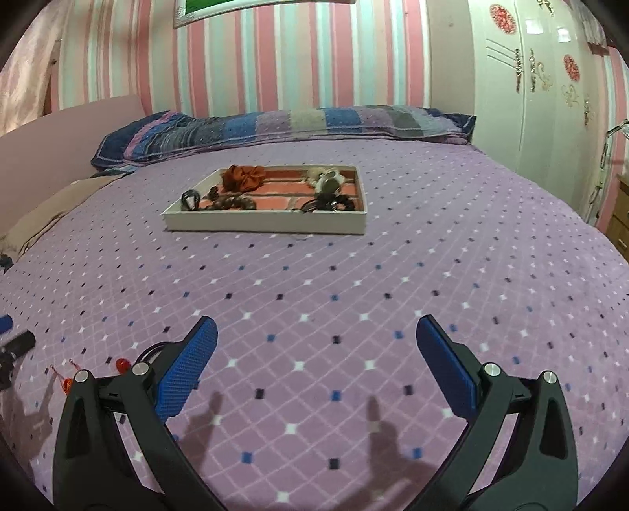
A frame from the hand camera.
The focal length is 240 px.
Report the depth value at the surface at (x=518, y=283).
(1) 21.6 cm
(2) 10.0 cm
(1) 21.6 cm

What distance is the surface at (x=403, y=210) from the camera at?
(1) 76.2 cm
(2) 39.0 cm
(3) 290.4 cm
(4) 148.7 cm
(2) 39.0 cm

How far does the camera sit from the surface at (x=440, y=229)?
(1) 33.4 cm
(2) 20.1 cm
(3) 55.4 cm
(1) 33.4 cm

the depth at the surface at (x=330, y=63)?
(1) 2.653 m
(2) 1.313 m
(2) 1.313 m

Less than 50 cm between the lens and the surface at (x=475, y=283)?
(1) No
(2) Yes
(2) Yes

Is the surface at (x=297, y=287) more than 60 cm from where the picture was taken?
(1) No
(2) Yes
(1) No

